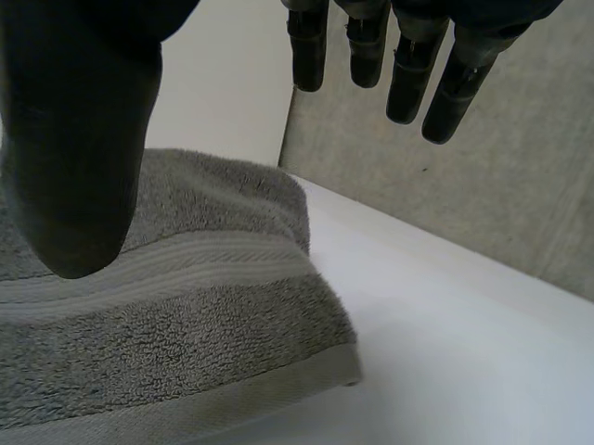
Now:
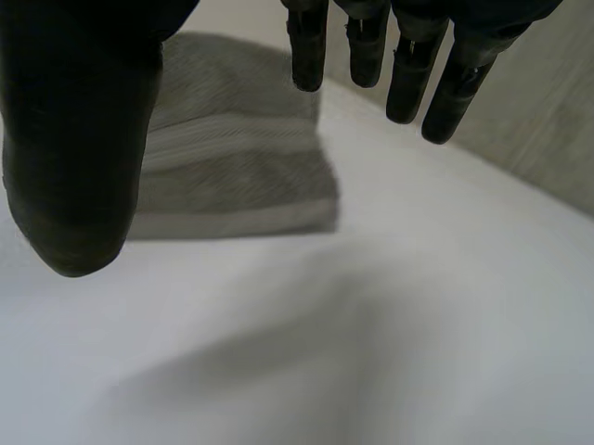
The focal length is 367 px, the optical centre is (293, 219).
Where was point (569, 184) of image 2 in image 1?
out of view
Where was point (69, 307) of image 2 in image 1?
out of view
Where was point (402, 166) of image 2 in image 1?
[417, 285]
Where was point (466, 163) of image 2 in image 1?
[487, 271]
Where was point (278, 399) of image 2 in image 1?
out of view
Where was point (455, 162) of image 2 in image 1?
[474, 271]
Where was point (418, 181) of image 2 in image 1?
[441, 305]
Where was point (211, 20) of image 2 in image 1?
[185, 133]
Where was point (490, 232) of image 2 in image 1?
[555, 374]
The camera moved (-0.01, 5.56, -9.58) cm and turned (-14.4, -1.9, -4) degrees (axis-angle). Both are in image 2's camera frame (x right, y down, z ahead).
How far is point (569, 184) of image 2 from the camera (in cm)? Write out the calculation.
In image 1: out of view, so can't triangulate
Depth by eye ~ 54.1 cm
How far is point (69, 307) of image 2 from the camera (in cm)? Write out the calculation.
In image 1: out of view, so can't triangulate
Depth by eye ~ 27.7 cm
